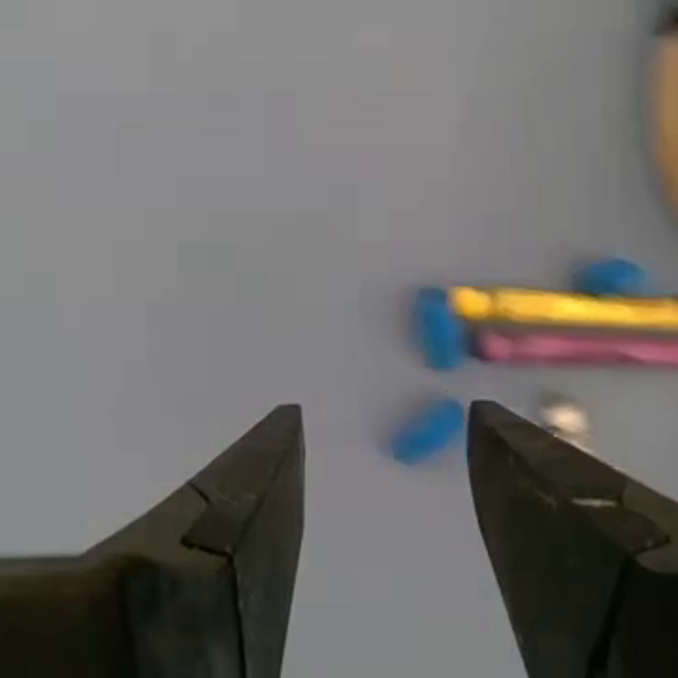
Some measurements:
tool-frame planar fingertip move to the yellow crayon seen at 543,307: Right by 5.2 cm; up by 0.1 cm
fingertips to the yellow crayon seen at 543,307 along approach axis: 7.3 cm
forward TCP travel left to the purple crayon seen at 501,347: 7.1 cm
the purple crayon seen at 501,347 horizontal side vs hand: Right
